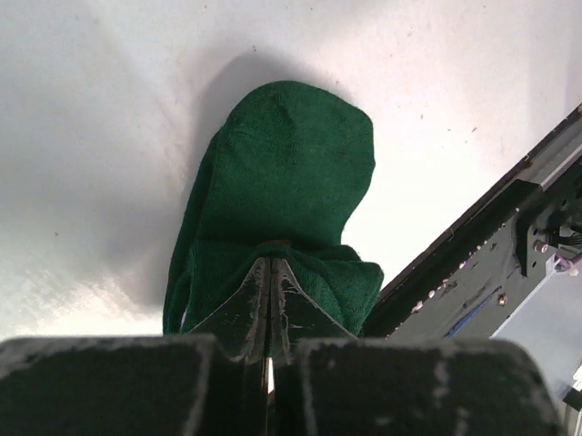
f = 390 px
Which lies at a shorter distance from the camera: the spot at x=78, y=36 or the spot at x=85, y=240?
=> the spot at x=78, y=36
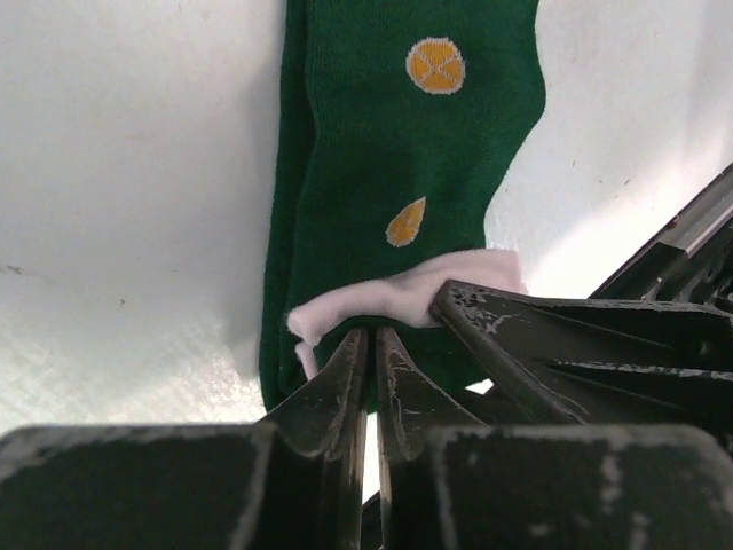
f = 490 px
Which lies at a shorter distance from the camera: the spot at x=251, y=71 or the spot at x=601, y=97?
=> the spot at x=251, y=71
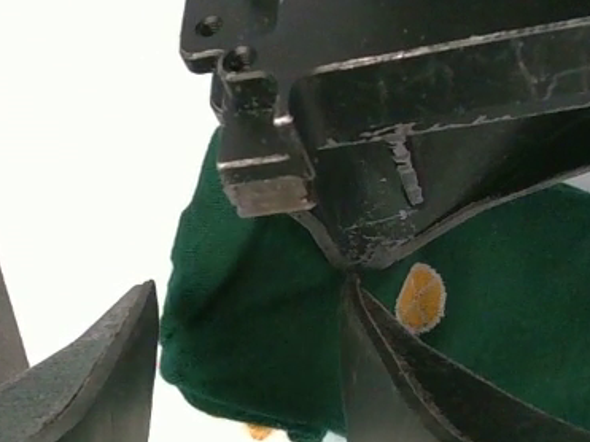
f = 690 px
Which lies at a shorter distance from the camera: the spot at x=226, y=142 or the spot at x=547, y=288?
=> the spot at x=226, y=142
